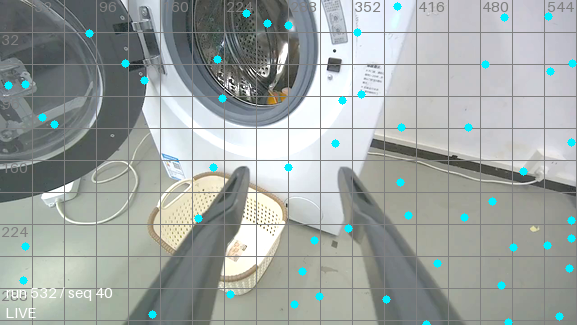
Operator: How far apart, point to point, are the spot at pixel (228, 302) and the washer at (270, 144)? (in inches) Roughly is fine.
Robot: Just about 15 in.
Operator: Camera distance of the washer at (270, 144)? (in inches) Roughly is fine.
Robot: The depth is 21 in.
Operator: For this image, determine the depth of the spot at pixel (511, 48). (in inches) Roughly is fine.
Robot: About 26 in.
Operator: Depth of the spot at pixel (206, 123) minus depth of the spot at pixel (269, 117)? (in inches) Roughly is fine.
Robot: Around 3 in deeper.
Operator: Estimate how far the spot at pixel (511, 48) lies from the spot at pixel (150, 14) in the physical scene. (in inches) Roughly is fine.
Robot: Roughly 40 in in a straight line.
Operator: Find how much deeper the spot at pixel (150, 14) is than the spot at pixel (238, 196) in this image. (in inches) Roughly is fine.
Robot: It's 14 in farther away.
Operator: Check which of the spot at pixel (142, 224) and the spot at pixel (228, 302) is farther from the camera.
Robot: The spot at pixel (142, 224) is further away.
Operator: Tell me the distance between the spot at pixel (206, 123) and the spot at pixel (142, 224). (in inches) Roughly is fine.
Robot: Estimated: 15 in.
